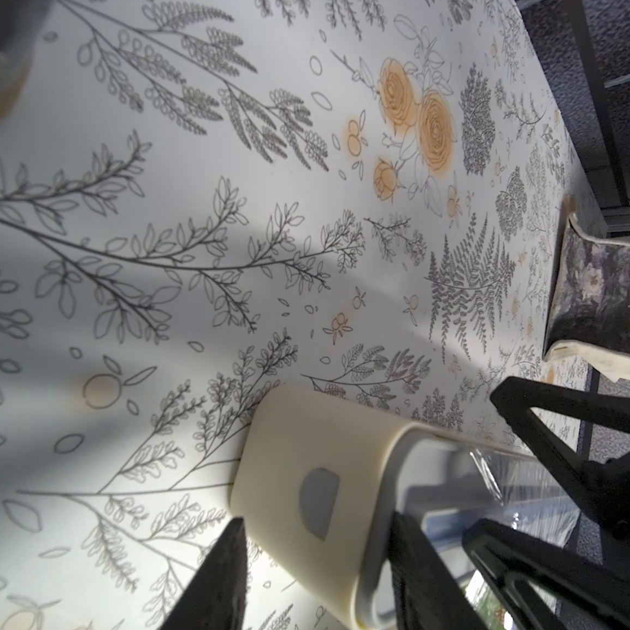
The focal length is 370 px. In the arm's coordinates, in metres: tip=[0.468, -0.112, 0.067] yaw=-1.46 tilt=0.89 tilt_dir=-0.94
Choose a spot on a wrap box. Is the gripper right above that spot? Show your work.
Wrap box: at (308, 452)
Going straight down, the gripper lands at: (218, 473)
Error right in the image ≈ 0.010 m
Error up in the image ≈ 0.013 m
Image right, in the arm's axes = (cos(yaw), sin(yaw)) = (cos(-1.46), sin(-1.46)) = (0.111, -0.994)
Image up, in the arm's axes = (-sin(yaw), cos(yaw)) = (0.994, 0.111)
Move = error right · image right + error up · image up = 0.010 · (0.111, -0.994) + 0.013 · (0.994, 0.111) = (0.014, -0.008) m
Target = tip + move = (0.468, -0.112) + (0.014, -0.008) = (0.482, -0.120) m
Distance to move = √(0.014² + (-0.008)²) = 0.016 m
Lined up (within 0.02 m)? 0.016 < 0.02, so yes
